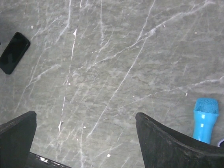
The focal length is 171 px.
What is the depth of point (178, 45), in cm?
43.1
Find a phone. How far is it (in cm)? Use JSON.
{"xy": [14, 52], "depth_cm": 62.0}
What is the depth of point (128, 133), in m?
0.47
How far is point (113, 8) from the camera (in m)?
0.50
